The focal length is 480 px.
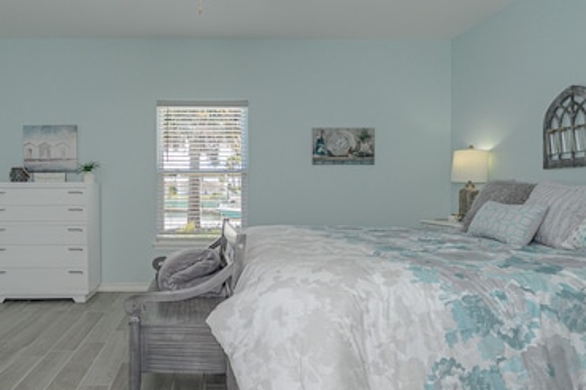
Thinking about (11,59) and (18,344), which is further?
(11,59)

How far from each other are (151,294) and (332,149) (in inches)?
128

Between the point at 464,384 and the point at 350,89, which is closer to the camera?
the point at 464,384

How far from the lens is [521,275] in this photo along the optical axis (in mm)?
1894

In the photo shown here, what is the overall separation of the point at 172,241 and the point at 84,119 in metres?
1.55

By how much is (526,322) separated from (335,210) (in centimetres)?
335

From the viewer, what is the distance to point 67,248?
418cm

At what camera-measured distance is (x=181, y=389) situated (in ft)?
8.17

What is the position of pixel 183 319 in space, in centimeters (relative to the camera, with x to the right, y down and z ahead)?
(-52, 58, 217)

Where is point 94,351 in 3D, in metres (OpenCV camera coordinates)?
(-1.31, 1.03, 2.96)

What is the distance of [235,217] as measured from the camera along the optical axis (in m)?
4.99

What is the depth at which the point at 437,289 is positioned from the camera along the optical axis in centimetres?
178

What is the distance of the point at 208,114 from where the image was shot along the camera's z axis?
16.0ft

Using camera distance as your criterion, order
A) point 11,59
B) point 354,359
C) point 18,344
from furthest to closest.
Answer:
point 11,59, point 18,344, point 354,359

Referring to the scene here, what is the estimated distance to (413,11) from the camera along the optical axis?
4.37m

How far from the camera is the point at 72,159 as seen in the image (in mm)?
4612

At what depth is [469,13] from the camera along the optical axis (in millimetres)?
4482

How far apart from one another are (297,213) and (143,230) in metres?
1.62

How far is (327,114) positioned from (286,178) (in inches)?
31.0

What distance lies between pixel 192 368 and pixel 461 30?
14.0 feet

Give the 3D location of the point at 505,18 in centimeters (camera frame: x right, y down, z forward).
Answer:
(178, -152, 438)

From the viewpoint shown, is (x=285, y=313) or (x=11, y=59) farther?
(x=11, y=59)

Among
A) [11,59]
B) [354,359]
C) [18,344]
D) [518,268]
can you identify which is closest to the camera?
[354,359]
